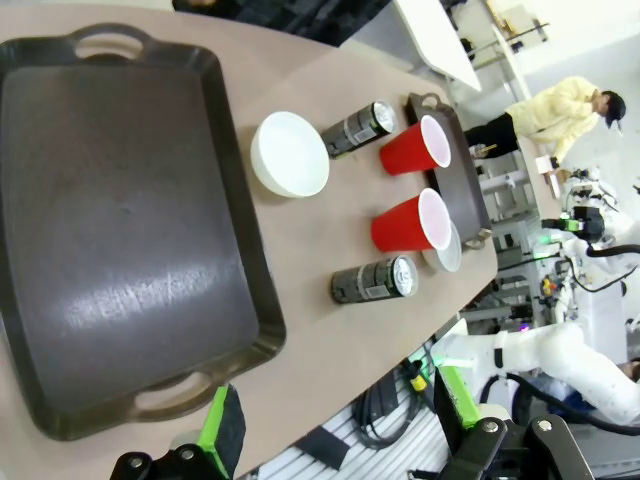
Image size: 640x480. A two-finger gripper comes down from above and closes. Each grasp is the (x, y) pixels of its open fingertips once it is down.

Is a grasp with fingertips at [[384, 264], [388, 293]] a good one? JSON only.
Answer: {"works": false, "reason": "too_narrow"}

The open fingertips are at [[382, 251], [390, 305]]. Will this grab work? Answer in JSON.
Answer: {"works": true}

